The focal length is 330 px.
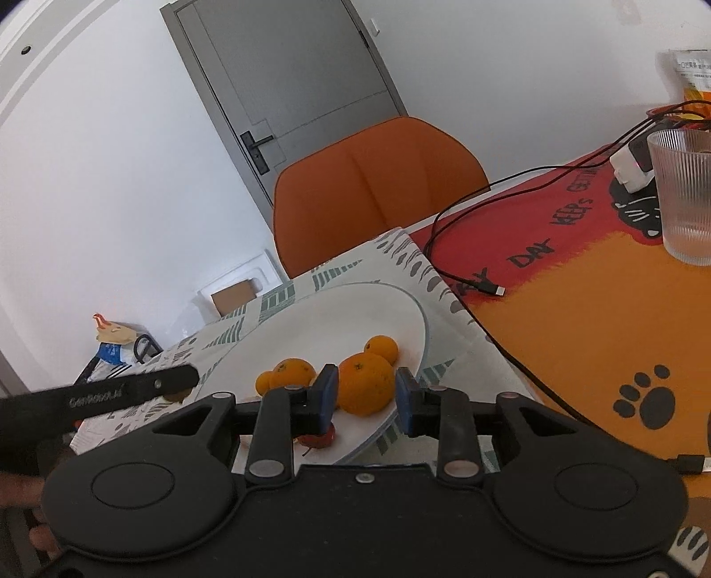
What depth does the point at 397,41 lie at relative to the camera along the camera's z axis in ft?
3.56

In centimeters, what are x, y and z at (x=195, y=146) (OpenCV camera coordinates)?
(-83.3, -72.7, 136.4)

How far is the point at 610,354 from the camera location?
0.16 meters

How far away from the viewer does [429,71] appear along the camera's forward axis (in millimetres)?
1033

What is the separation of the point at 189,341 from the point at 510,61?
0.93 m

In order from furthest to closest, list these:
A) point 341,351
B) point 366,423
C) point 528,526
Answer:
1. point 341,351
2. point 366,423
3. point 528,526

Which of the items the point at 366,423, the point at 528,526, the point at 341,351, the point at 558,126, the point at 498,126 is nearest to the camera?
the point at 528,526

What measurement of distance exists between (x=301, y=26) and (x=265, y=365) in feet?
5.50

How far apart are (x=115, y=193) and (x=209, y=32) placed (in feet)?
3.19

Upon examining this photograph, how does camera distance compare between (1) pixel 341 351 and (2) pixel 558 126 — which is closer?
(1) pixel 341 351

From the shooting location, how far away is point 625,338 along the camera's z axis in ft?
0.54

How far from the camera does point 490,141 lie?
952 mm

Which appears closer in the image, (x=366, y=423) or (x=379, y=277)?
(x=366, y=423)

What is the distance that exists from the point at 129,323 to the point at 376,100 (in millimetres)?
1871

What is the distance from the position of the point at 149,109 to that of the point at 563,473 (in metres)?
1.90

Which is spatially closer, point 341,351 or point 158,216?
point 341,351

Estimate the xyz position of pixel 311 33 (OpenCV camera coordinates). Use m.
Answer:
(-0.261, -1.279, 1.240)

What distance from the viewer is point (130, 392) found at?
13.9 cm

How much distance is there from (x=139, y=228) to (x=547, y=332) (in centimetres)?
186.4

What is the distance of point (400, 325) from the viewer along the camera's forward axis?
0.23 meters

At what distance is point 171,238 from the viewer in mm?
1516

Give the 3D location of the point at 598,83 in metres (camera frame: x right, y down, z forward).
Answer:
(0.446, -0.403, 0.415)

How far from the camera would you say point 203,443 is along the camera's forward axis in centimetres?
6.1
